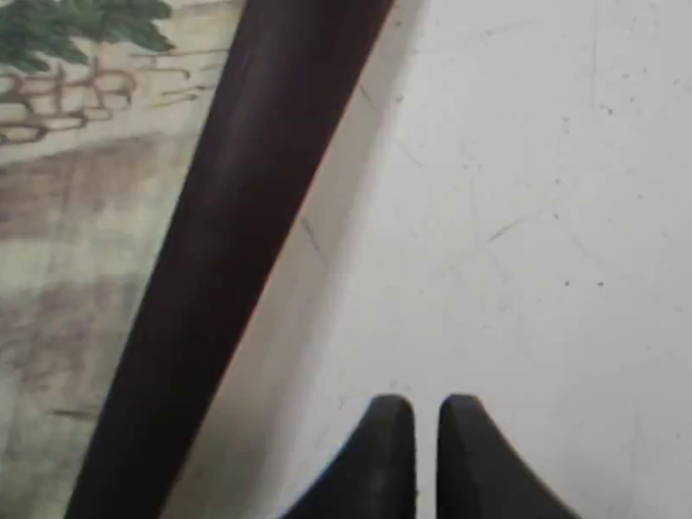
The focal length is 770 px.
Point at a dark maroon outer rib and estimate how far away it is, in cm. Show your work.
Location: (302, 44)
Opposite edges: (150, 280), (247, 323)
Span in pixels = √((247 - 150)² + (323 - 280)²) = 106 px
True span ≈ 2.1 cm
Depth = focal length × true span / span in pixels = 770 × 2.1 / 106 = 15.3 cm
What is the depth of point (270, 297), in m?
0.157
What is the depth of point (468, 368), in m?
0.146
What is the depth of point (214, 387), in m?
0.157
